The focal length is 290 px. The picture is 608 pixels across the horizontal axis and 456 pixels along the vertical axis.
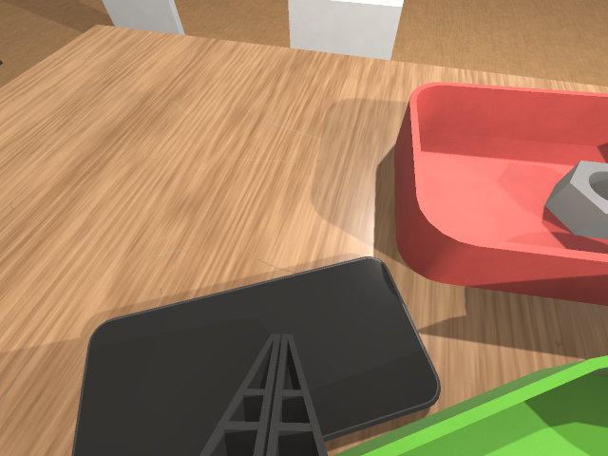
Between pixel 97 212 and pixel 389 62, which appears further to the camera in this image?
pixel 389 62

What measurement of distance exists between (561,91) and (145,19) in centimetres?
241.1

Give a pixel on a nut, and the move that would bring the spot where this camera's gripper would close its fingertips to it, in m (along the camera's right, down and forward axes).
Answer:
(582,200), offset (0.157, -0.063, 0.033)

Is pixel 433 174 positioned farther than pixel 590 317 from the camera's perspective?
Yes

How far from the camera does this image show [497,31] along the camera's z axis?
2.159 m

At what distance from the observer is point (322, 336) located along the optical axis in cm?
12.8

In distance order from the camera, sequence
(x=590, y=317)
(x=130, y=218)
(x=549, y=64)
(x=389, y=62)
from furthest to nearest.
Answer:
(x=549, y=64) > (x=389, y=62) > (x=130, y=218) > (x=590, y=317)

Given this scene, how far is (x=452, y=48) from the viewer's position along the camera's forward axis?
202.6cm

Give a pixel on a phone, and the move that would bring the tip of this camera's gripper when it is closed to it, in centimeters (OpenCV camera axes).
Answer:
[218,338], offset (-2.9, 0.0, 0.9)

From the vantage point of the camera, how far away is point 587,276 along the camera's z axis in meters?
0.124

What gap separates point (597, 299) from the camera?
0.456 ft

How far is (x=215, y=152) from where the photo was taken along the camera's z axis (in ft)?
0.682

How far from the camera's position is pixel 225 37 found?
2.169m

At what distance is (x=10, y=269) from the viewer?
0.519 feet

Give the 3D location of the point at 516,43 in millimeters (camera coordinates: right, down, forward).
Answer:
(1510, -1314, 2058)

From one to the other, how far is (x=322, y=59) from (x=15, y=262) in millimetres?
280

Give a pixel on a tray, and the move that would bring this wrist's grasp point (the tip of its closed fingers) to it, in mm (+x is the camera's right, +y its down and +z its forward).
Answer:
[498, 188], offset (131, -74, 62)

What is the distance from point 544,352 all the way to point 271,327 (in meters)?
0.125

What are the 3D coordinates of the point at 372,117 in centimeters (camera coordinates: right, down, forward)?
(5.4, -8.7, 22.8)

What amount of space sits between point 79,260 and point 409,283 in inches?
7.10
